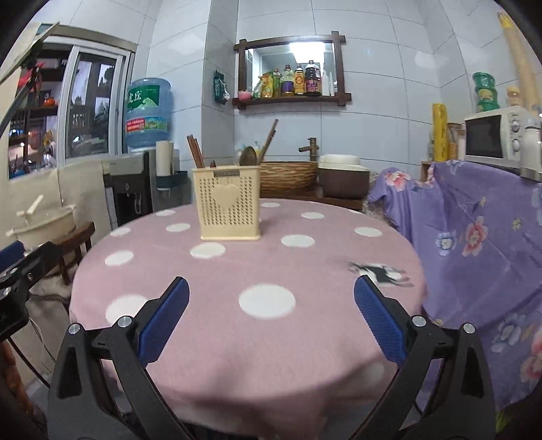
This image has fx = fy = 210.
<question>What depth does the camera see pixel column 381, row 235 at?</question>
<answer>About 44 cm from the camera.</answer>
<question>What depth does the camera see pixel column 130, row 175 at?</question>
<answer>About 84 cm from the camera.</answer>
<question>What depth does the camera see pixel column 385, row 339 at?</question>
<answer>About 7 cm from the camera.</answer>
